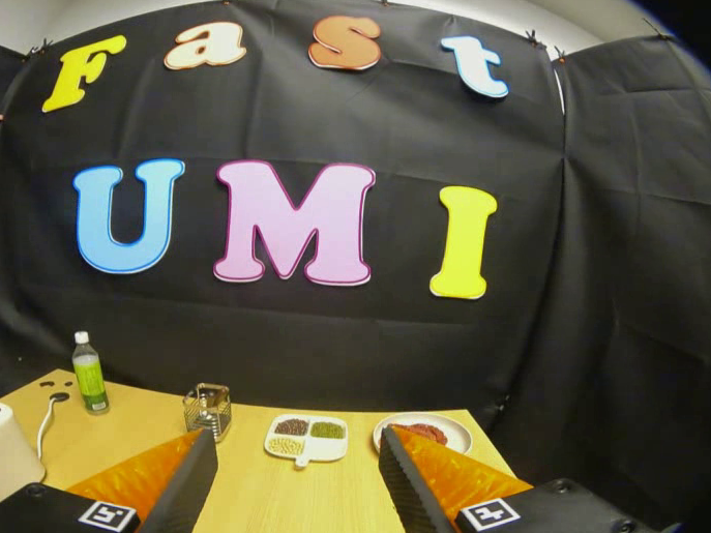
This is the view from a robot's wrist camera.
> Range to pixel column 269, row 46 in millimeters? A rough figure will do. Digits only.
707
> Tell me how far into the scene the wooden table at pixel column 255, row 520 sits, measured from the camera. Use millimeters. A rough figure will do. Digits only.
331
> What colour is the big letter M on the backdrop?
Light purple with a darker purple edge
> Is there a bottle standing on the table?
Yes, a bottle is standing on the left side of the table.
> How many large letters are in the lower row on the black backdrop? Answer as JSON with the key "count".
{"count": 3}
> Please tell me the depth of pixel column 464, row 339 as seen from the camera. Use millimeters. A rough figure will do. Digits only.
823
